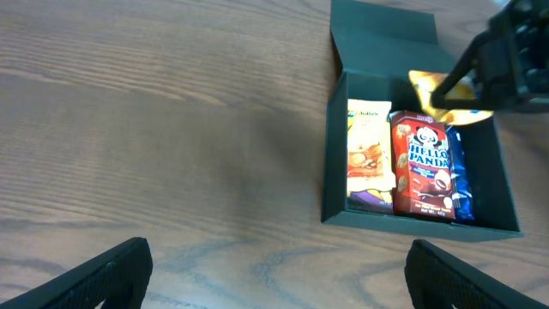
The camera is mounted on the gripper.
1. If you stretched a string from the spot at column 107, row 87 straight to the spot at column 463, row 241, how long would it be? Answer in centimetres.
53.2
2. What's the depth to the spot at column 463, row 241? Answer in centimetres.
36.0
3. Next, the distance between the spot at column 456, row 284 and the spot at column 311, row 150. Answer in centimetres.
32.4
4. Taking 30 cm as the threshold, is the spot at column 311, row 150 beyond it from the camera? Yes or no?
Yes.
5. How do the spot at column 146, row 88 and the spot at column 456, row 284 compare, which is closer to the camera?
spot at column 456, row 284
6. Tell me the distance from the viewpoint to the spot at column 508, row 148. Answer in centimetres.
42.8
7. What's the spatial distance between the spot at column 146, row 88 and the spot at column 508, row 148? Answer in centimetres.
55.6
